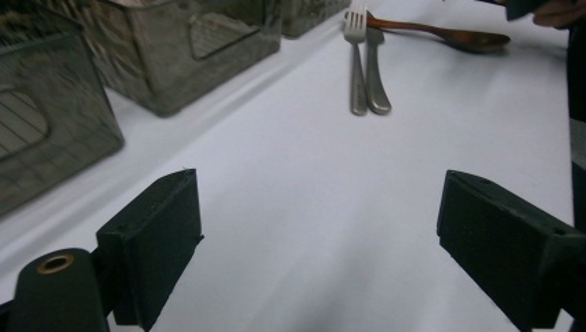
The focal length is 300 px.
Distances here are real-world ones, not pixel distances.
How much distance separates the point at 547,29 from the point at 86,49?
1.718 ft

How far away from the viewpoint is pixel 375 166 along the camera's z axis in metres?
0.201

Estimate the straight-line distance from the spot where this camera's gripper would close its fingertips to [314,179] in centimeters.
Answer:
7.7

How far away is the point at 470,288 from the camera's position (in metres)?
0.148

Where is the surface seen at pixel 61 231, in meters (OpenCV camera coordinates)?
(-0.119, 0.034, 0.154)

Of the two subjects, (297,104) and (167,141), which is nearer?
(167,141)

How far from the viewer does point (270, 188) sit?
7.16 inches

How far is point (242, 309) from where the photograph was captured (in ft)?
0.441

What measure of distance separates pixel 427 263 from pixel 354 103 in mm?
136

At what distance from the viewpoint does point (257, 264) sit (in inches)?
5.86

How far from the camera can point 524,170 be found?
20.8cm

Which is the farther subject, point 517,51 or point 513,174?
point 517,51

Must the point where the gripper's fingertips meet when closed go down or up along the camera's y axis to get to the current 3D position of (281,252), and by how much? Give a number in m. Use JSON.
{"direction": "down", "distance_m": 0.038}

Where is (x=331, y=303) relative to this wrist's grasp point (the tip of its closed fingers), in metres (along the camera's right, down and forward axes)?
(0.008, 0.058, 0.026)

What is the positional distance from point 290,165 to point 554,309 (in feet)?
0.483

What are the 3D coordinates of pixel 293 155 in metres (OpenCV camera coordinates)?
(0.002, -0.006, 0.203)

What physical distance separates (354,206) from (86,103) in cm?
16.2

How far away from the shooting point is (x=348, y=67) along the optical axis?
11.40 inches

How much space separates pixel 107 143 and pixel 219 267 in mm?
109

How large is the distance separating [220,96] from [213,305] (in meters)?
0.162

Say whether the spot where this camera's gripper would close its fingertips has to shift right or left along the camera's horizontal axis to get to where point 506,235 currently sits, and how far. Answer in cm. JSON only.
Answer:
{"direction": "right", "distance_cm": 4.0}

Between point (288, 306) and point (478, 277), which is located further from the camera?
point (288, 306)

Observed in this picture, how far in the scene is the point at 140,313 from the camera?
6.6 cm

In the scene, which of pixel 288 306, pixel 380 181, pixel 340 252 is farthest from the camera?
pixel 380 181

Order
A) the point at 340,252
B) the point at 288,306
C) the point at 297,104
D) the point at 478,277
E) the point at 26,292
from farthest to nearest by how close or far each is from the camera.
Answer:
1. the point at 297,104
2. the point at 340,252
3. the point at 288,306
4. the point at 478,277
5. the point at 26,292

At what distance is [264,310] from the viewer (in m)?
0.134

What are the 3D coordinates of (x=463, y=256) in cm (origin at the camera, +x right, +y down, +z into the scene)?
(4.8, 2.6, 8.4)
